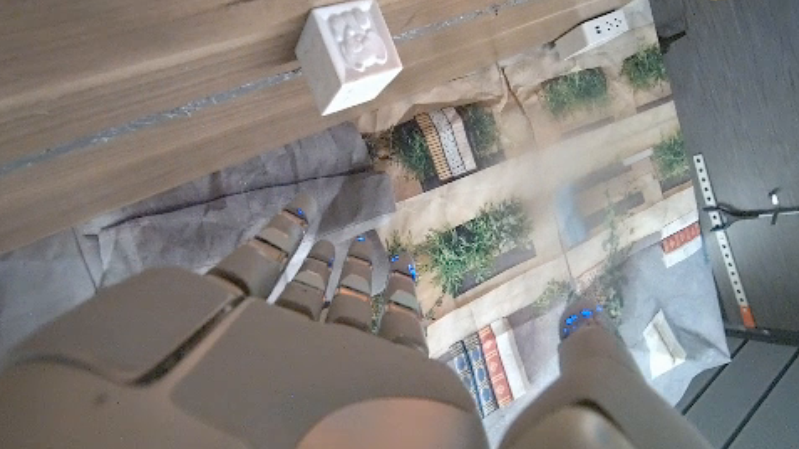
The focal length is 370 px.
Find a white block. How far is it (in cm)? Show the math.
Location: (349, 52)
Opposite edges: (302, 70), (390, 35)
Span in pixels = sqrt((390 - 302)^2 + (70 - 35)^2) = 95 px
True span ≈ 6.9 cm
Distance = focal length * true span / span in pixels = 370 * 6.9 / 95 = 26.9 cm
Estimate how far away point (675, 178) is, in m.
0.920
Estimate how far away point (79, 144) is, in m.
0.279
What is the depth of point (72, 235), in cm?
48.1
